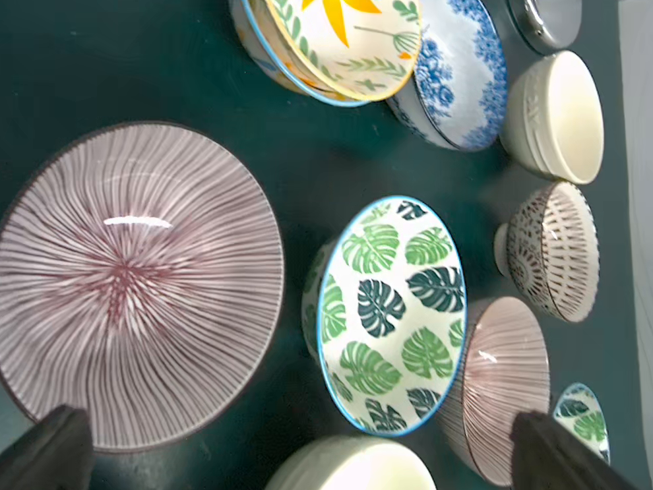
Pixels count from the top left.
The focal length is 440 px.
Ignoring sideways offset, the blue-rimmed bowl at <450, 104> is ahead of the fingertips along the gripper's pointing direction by 27cm.
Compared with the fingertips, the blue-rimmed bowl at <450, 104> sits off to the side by 11cm to the right.
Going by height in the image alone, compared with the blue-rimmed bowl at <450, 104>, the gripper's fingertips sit lower.
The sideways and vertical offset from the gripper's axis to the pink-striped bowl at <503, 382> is 16cm to the right and 19cm down.
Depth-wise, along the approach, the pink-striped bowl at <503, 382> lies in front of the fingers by 18cm.
